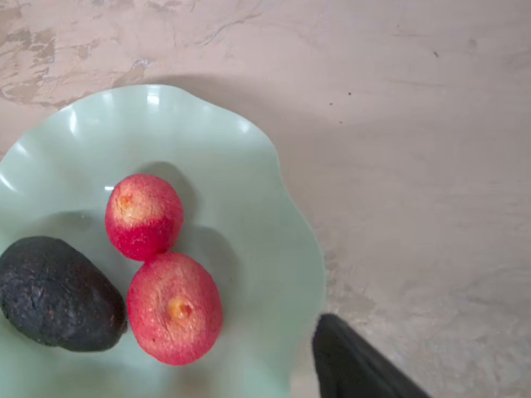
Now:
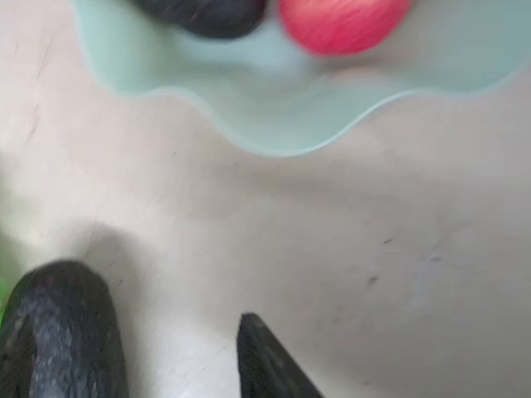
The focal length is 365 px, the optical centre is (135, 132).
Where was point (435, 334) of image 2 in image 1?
out of view
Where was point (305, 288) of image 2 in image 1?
out of view
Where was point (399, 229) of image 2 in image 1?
out of view
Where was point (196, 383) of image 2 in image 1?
out of view
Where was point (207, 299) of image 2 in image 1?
out of view
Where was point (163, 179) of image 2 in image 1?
out of view
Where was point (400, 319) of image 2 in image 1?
out of view
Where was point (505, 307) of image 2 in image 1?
out of view
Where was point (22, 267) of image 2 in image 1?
out of view
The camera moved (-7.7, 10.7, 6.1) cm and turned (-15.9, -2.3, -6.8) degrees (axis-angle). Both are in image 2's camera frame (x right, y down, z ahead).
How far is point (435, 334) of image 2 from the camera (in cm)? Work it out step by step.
Match in image 1: out of view, so can't triangulate
Depth ≈ 15.4 cm
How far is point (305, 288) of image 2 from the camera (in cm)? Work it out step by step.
Match in image 1: out of view, so can't triangulate
Depth ≈ 17.2 cm
